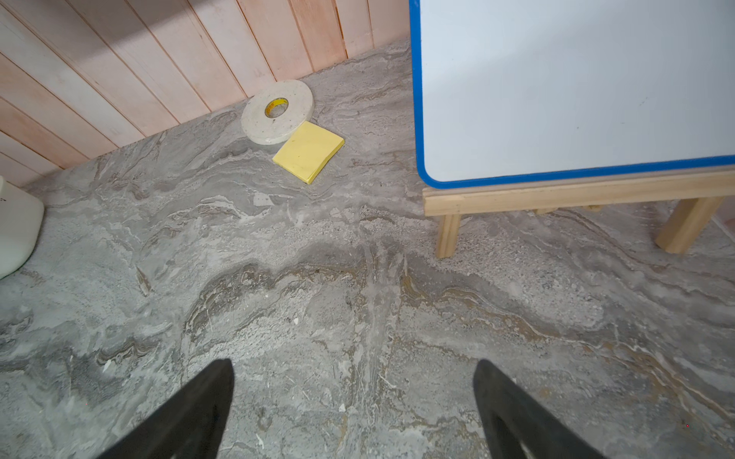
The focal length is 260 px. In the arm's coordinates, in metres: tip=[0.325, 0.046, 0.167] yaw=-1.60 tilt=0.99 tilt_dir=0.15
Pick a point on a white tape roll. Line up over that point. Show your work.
White tape roll: at (277, 112)
Going straight down, the gripper lands at: (400, 374)
Offset right in the picture: about -0.176 m
Offset up in the picture: about 0.362 m
Picture right, in the arm's axes = (cos(yaw), sin(yaw)) = (cos(-1.60), sin(-1.60)) = (-0.029, -1.000)
Picture up, in the arm's axes = (-sin(yaw), cos(yaw)) = (1.000, -0.029)
Move = offset right * picture right + offset up * picture up = -0.176 * (-0.029, -1.000) + 0.362 * (1.000, -0.029) = (0.367, 0.166) m
New position = tip + move = (0.325, 0.046) + (0.367, 0.166) = (0.692, 0.212) m
Length of the move = sqrt(0.367^2 + 0.166^2) = 0.403 m
Lined up already (within 0.02 m)? 0.403 >= 0.02, so no
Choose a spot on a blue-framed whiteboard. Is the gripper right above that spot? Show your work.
Blue-framed whiteboard: at (576, 79)
Going straight down, the gripper lands at: (400, 374)
Offset right in the picture: about 0.126 m
Offset up in the picture: about 0.140 m
Picture right, in the arm's axes = (cos(yaw), sin(yaw)) = (cos(-1.60), sin(-1.60)) = (-0.029, -1.000)
Picture up, in the arm's axes = (-sin(yaw), cos(yaw)) = (1.000, -0.029)
Move = offset right * picture right + offset up * picture up = 0.126 * (-0.029, -1.000) + 0.140 * (1.000, -0.029) = (0.136, -0.130) m
New position = tip + move = (0.325, 0.046) + (0.136, -0.130) = (0.461, -0.084) m
Length of the move = sqrt(0.136^2 + (-0.130)^2) = 0.188 m
Lined up (within 0.02 m)? 0.188 >= 0.02, so no
